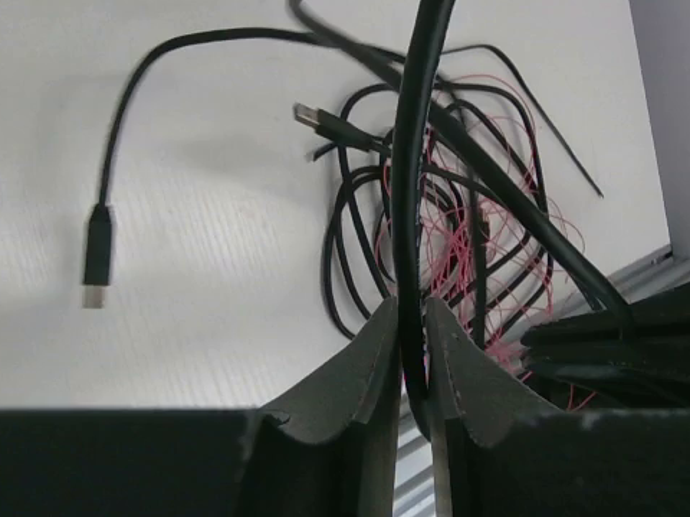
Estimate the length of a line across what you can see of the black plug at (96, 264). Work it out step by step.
Physical size ≈ 6.2 cm
Endpoints: (94, 308), (101, 203)
Size in pixels = √((101 − 94)² + (308 − 203)²) = 105 px
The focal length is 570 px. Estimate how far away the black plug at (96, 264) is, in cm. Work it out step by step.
Distance = focal length × physical size ÷ size in pixels = 570 × 6.2 ÷ 105 = 33.7 cm
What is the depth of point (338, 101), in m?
0.437
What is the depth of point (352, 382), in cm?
9.2
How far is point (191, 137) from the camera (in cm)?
36.7
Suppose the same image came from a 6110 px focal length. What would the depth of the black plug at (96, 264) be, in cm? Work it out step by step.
Distance = focal length × physical size ÷ size in pixels = 6110 × 6.2 ÷ 105 = 360.8 cm
